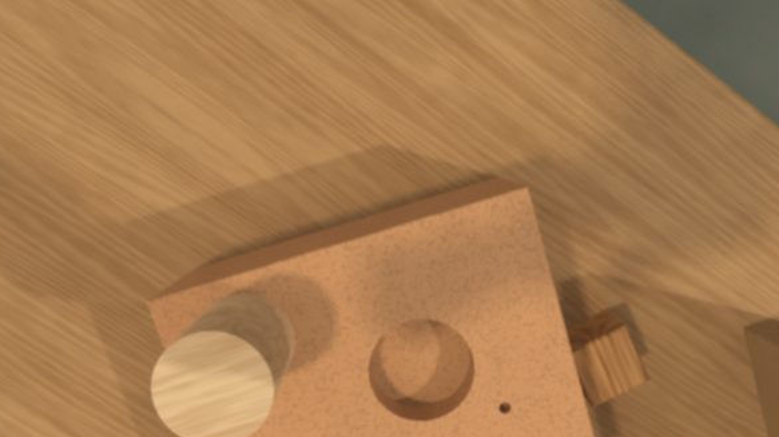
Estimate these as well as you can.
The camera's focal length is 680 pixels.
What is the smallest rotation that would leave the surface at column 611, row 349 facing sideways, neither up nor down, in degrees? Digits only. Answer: 90
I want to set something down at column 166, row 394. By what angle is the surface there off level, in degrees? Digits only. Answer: 0
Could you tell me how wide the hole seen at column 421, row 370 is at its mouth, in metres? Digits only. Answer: 0.04
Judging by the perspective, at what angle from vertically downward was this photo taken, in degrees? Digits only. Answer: 7
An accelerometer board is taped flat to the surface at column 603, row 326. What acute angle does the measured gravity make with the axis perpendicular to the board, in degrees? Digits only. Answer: 90
